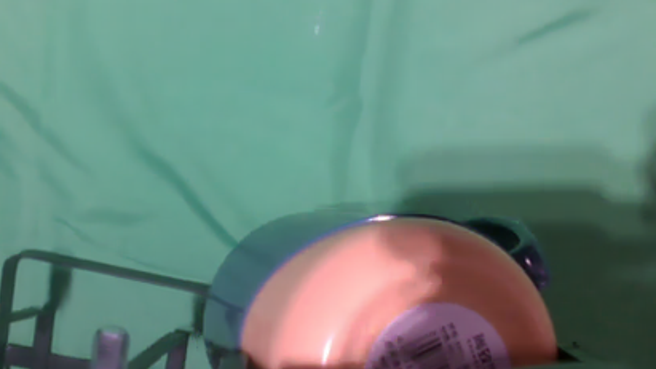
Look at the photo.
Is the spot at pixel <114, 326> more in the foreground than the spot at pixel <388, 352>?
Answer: No.
